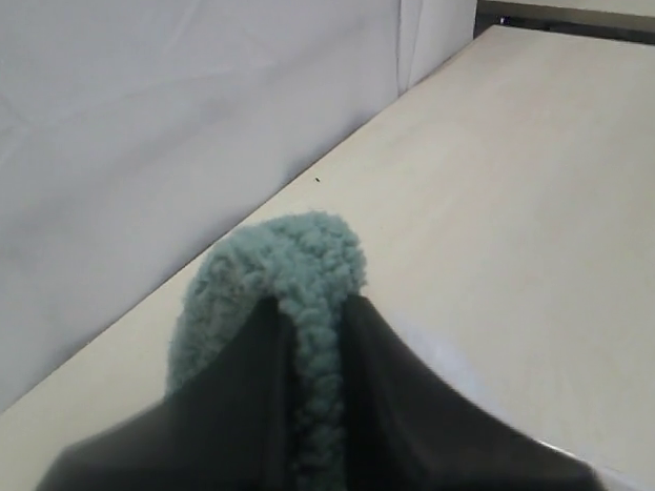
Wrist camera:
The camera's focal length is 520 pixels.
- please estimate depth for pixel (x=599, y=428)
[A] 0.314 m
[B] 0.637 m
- [A]
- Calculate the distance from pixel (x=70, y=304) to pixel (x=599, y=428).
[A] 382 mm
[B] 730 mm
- [A]
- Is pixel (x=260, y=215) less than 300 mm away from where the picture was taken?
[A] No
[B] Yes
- [A]
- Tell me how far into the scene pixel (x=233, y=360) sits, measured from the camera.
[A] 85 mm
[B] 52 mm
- [A]
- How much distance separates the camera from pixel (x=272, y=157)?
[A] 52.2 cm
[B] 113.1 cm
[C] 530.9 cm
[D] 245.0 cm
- [A]
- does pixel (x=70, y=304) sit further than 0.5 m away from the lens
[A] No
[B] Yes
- [A]
